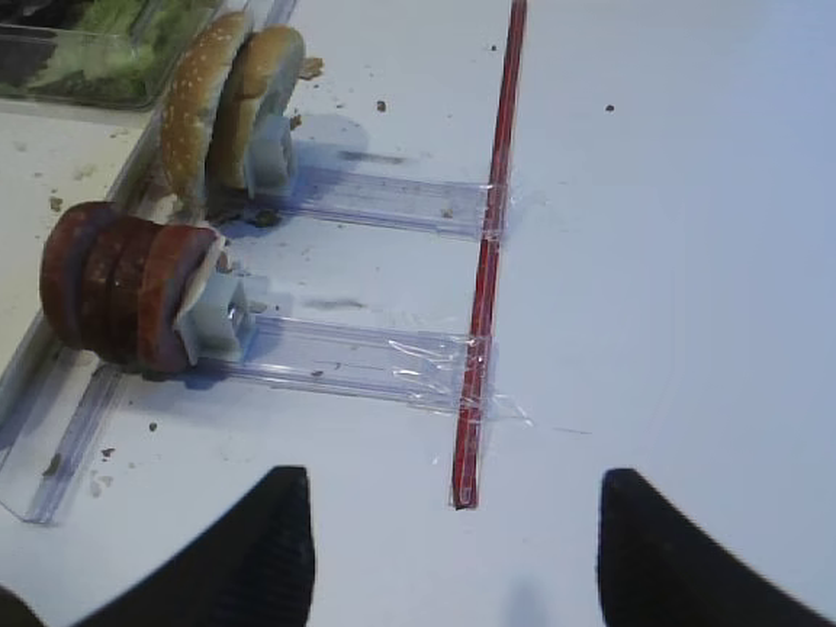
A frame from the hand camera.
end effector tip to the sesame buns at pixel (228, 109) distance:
27 centimetres
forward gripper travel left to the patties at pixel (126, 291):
17 centimetres
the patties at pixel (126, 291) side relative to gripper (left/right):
Left
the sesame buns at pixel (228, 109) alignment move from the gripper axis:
Left by 10 centimetres, up by 5 centimetres
